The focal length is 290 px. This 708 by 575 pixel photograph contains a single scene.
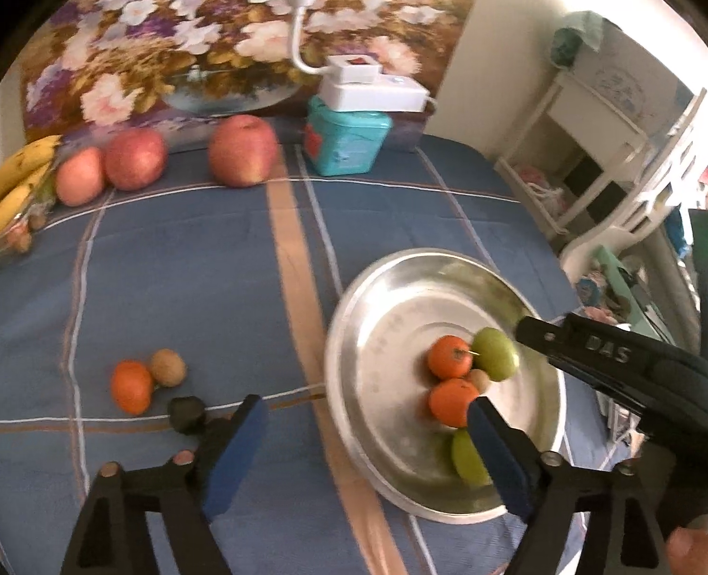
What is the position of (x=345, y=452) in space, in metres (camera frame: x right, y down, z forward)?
(-0.007, 0.108, 0.170)

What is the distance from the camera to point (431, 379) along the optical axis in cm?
21.8

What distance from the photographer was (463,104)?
0.422 metres

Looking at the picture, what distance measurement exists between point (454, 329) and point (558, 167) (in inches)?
27.55

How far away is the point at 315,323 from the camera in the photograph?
0.213 meters

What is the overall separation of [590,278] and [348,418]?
0.440 meters

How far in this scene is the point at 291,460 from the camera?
158 mm

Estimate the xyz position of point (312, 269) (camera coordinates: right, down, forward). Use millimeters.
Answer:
(-34, -15, 234)

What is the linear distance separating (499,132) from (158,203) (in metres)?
0.598

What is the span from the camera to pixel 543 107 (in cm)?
39.1

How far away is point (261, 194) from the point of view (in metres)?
0.268

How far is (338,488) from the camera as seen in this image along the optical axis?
156mm

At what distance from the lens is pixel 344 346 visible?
0.188 m

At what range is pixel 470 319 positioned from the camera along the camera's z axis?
260 mm

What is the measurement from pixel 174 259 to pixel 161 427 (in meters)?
0.132

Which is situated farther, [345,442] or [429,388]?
[429,388]

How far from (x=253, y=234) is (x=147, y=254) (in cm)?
9.8

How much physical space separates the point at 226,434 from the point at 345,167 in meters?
0.299

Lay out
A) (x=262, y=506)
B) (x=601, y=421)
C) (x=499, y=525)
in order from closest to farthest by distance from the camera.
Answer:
(x=262, y=506) → (x=499, y=525) → (x=601, y=421)

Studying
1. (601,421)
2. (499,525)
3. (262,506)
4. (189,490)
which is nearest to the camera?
(189,490)

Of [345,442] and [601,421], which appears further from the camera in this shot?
[601,421]

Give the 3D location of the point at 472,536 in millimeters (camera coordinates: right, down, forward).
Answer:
(92, 191, 149)

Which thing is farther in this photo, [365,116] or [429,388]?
[365,116]
